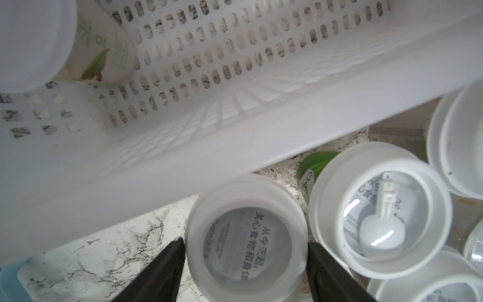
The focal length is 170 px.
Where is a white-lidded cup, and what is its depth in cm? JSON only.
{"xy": [267, 255], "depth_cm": 8.7}
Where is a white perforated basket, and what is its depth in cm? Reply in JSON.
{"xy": [255, 79], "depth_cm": 14.1}
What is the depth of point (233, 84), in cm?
14.1
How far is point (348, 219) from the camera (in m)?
0.094
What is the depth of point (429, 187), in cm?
8.5
